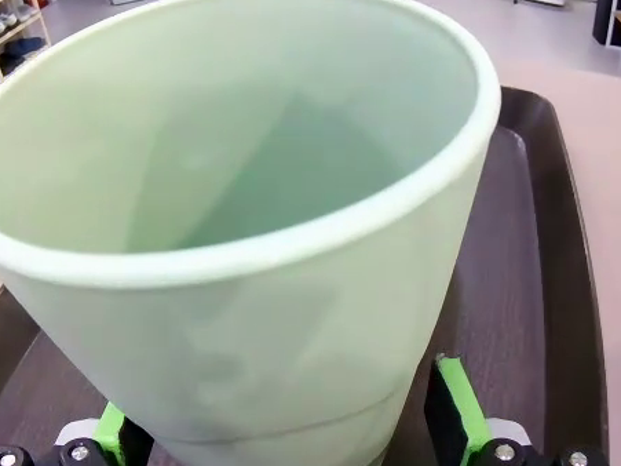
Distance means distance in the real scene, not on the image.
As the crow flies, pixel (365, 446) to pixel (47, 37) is 348 centimetres.
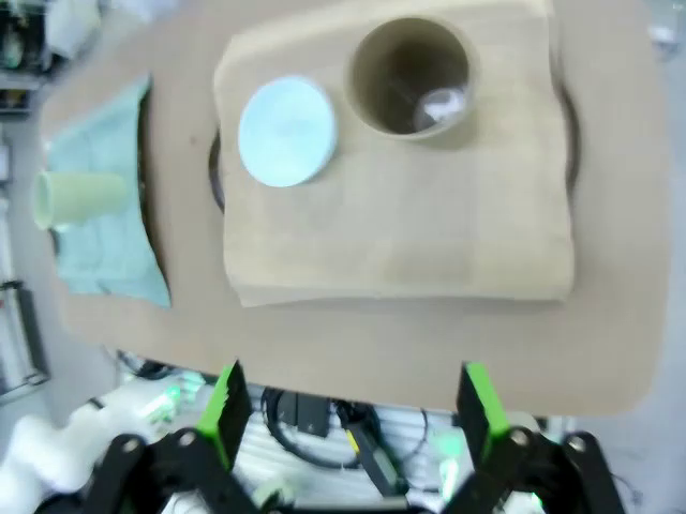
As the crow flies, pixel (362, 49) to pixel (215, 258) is 38 centimetres.
